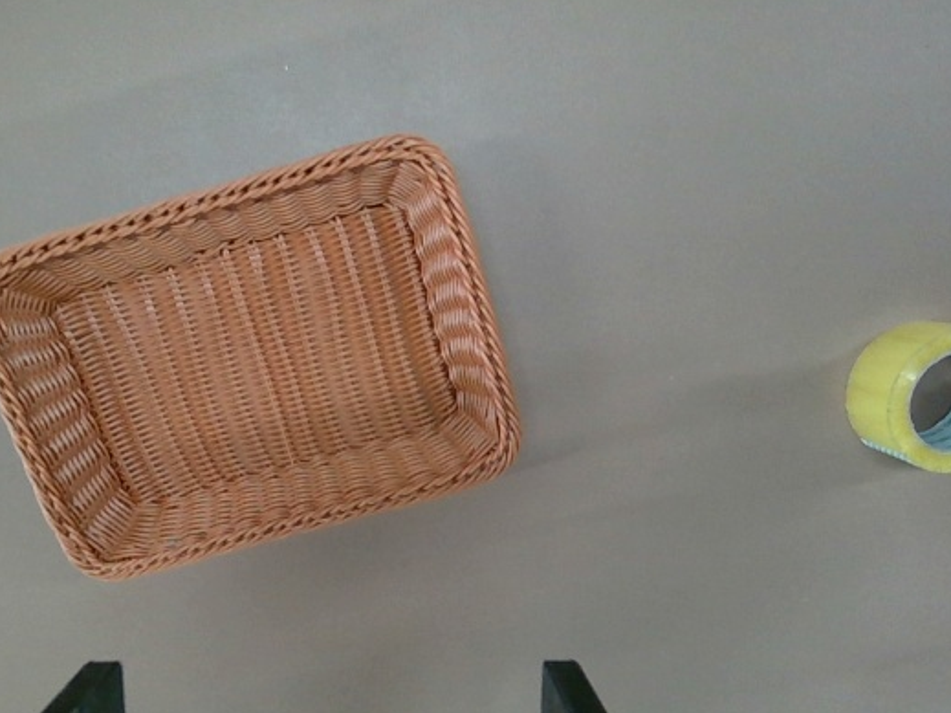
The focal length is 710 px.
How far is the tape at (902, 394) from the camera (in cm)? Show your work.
Actual size ≈ 10.4 cm
Edges: (902, 325), (902, 460)
Size in the image = 460 - 325 = 135 px
Distance = focal length * actual size / size in the image = 710 * 10.4 / 135 = 54.7 cm
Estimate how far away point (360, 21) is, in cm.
49.2
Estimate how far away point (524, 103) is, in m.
0.506
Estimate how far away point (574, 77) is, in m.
0.502
